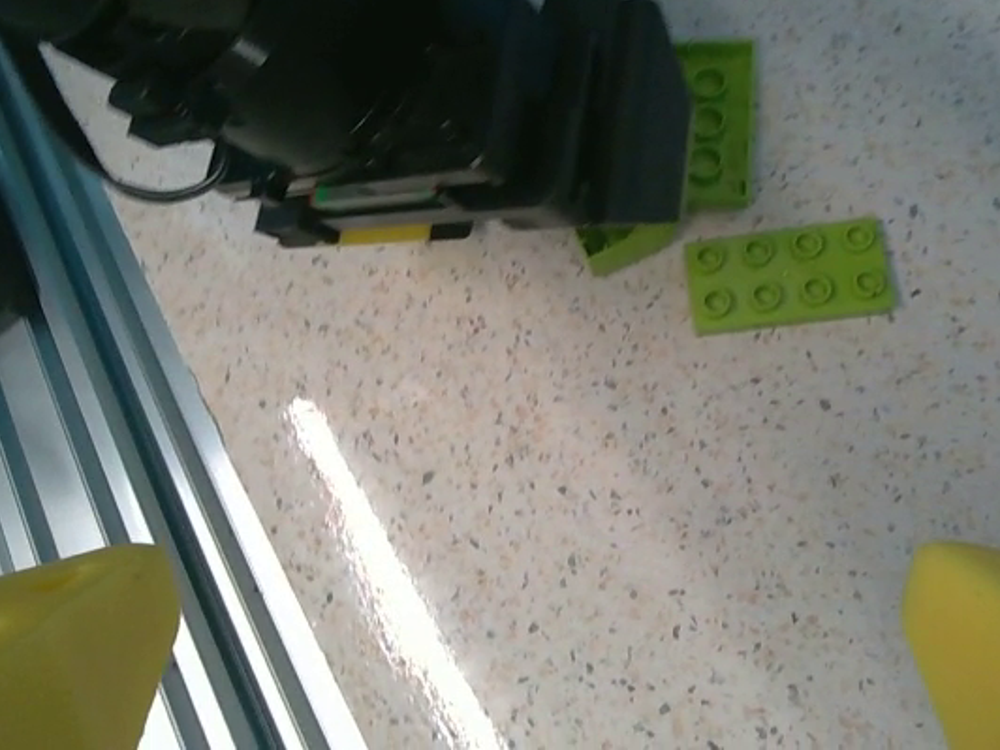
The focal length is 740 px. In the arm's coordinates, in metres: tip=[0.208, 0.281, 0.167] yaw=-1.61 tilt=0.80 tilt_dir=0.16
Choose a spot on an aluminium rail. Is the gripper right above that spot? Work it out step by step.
Aluminium rail: at (32, 339)
Spot straight below the gripper: (630, 560)
Gap right in the image ≈ -0.255 m
Gap up in the image ≈ 0.091 m
Image right, in the arm's axes = (cos(yaw), sin(yaw)) = (cos(-1.61), sin(-1.61)) = (-0.039, -0.999)
Image up, in the arm's axes = (-sin(yaw), cos(yaw)) = (0.999, -0.039)
Move = gap right · image right + gap up · image up = -0.255 · (-0.039, -0.999) + 0.091 · (0.999, -0.039) = (0.101, 0.251) m
Goal = tip + move = (0.208, 0.281) + (0.101, 0.251) = (0.309, 0.532) m
Length of the move = √(0.101² + 0.251²) = 0.271 m
Lined up (within 0.02 m)? 0.271 ≥ 0.02, so no
